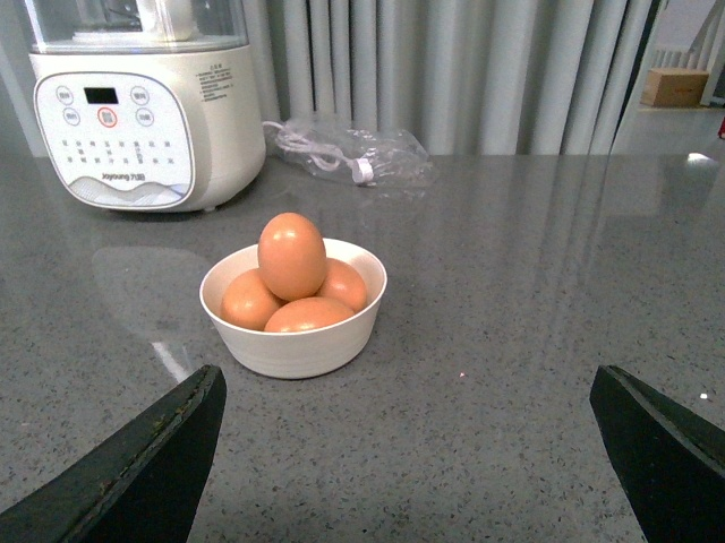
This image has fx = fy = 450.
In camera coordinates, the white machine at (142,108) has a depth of 40.4 centimetres.
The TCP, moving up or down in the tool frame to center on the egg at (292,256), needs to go 5.1 centimetres down.
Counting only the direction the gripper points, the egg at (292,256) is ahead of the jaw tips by 15.7 centimetres.
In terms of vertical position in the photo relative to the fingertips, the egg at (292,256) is further up.
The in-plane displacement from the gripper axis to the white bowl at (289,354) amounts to 4.9 centimetres to the left and 9.1 centimetres down.
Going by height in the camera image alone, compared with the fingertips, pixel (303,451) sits lower.
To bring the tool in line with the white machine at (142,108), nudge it left.
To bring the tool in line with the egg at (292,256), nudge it left.
